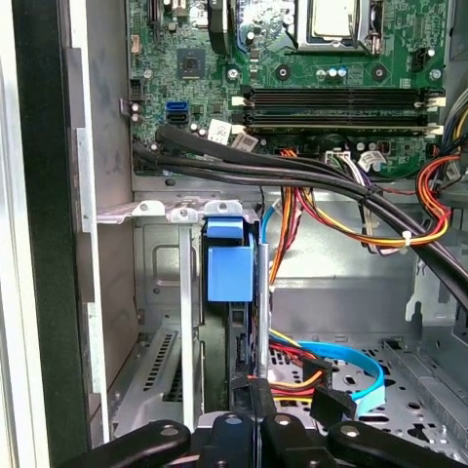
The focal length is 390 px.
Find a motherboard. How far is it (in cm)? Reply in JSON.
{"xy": [315, 78], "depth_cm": 29.8}
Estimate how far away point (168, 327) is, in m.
0.34
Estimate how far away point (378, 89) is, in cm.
29.5
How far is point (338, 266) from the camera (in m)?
0.34
